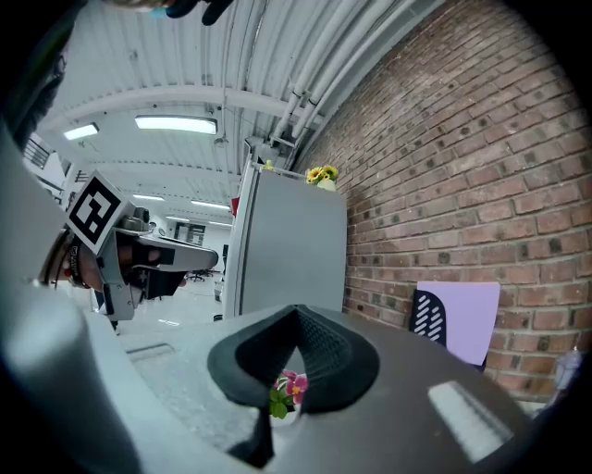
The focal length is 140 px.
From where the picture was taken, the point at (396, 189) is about 0.533 meters away.
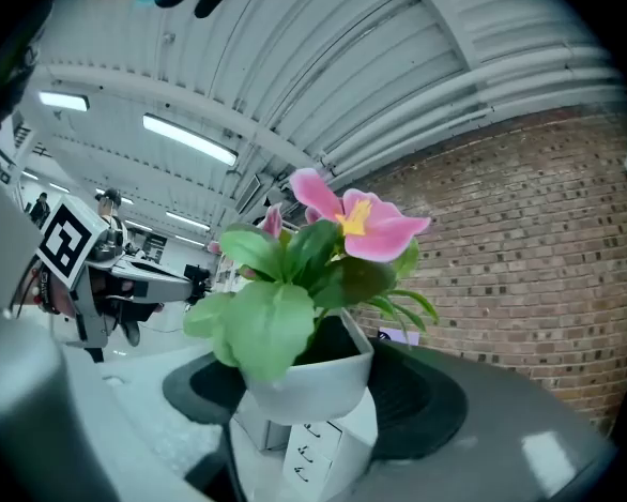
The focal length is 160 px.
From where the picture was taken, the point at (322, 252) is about 0.070 meters away.
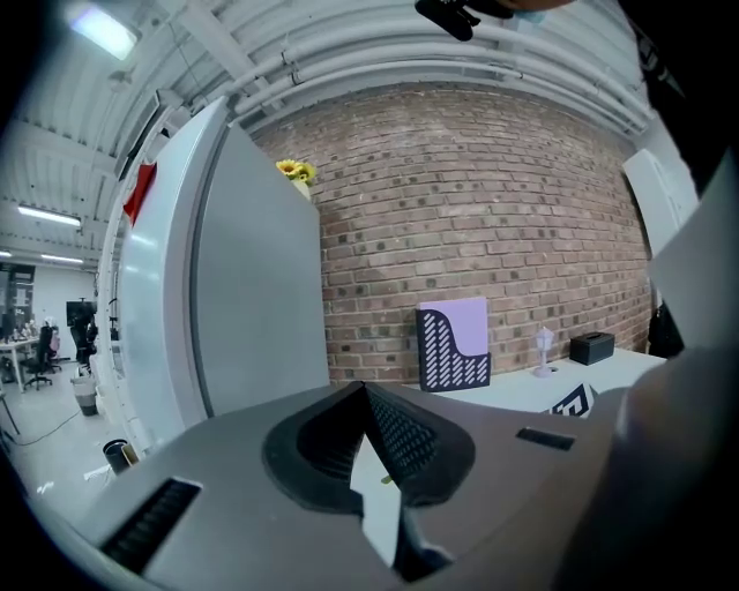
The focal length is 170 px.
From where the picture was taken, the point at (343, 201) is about 0.764 meters away.
